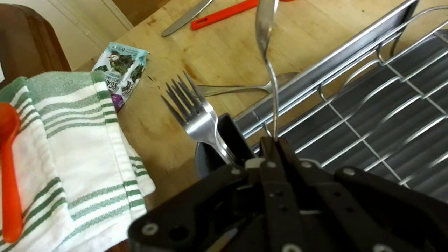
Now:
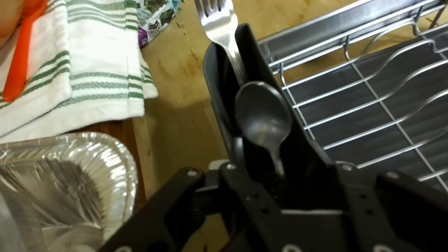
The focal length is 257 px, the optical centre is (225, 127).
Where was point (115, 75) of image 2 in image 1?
[111, 188]
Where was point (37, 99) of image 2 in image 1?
[41, 239]
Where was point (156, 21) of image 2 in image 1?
[128, 82]
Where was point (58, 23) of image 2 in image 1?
[39, 142]
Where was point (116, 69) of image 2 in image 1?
[110, 180]
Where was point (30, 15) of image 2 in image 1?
[8, 137]
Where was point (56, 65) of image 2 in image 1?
[50, 195]
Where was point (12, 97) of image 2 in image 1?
[14, 237]
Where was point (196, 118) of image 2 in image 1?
[192, 176]
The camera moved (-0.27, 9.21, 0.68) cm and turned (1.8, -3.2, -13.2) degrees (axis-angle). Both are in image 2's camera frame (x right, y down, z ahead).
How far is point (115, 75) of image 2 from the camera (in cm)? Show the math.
Match in image 1: (111, 188)
Lens distortion: small
With the camera's turn undone = (111, 188) rotated by (-1.8, 3.2, 13.2) degrees = (116, 169)
Shift in y = 169 - 75 = 94 px
Pixels from centre = 169 - 127 = 42 px
Depth = (focal length * move down - pixels from centre * move ahead) / shift = (257 * 9.21 - 42 * 0.68) / 94 = (2366.97 - 28.56) / 94 = 2338.41 / 94 = 24.9 cm
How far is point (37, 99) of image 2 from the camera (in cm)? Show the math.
Match in image 1: (41, 239)
Lens distortion: small
With the camera's turn undone = (41, 239) rotated by (-1.8, 3.2, 13.2) degrees = (39, 202)
Shift in y = 202 - 99 = 103 px
Pixels from centre = 202 - 127 = 75 px
Depth = (focal length * move down - pixels from centre * move ahead) / shift = (257 * 9.21 - 75 * 0.68) / 103 = (2366.97 - 51) / 103 = 2315.97 / 103 = 22.5 cm
